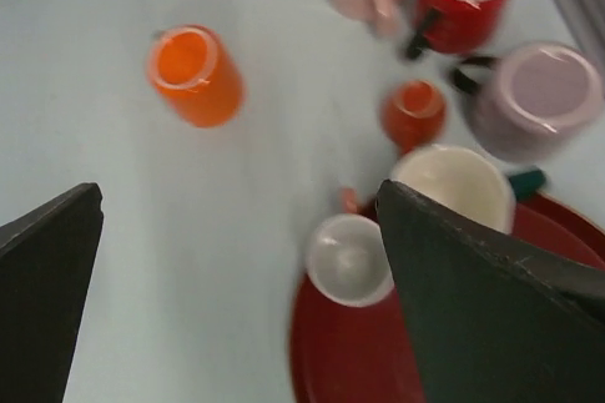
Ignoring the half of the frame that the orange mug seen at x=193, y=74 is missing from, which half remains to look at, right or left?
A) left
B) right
A)
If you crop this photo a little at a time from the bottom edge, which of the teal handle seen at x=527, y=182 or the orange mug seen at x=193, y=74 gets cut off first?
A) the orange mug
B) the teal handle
B)
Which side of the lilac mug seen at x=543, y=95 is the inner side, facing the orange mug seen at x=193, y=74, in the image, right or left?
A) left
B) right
A)
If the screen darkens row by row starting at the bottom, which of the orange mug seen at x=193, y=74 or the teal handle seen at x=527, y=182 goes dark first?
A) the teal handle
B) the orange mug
A)
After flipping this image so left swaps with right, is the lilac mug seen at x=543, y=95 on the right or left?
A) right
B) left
B)
